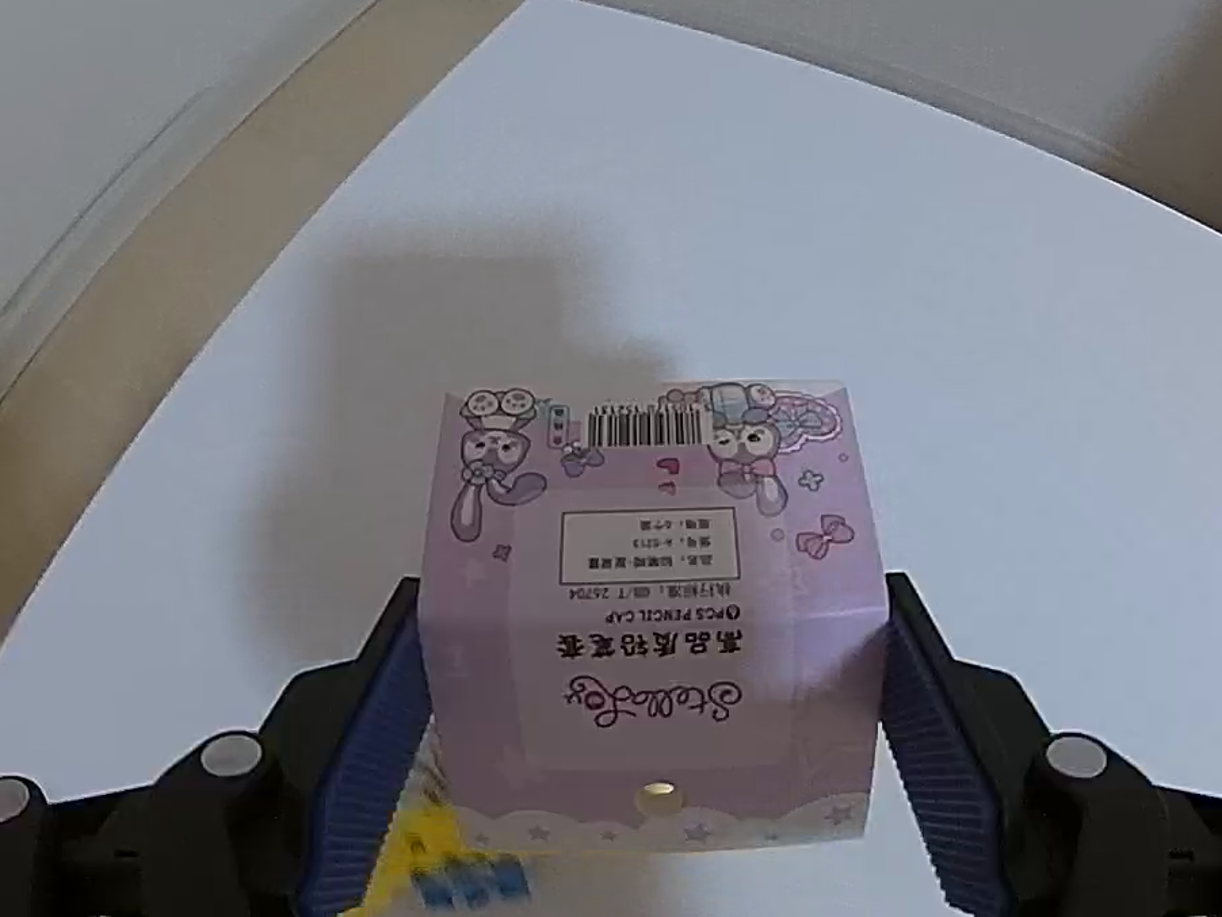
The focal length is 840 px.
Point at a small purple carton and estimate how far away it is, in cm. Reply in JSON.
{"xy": [656, 595], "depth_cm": 10.7}
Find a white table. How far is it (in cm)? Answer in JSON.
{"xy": [988, 378], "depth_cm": 22.6}
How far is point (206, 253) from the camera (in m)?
0.94
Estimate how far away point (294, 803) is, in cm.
7.0
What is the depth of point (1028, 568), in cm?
19.9
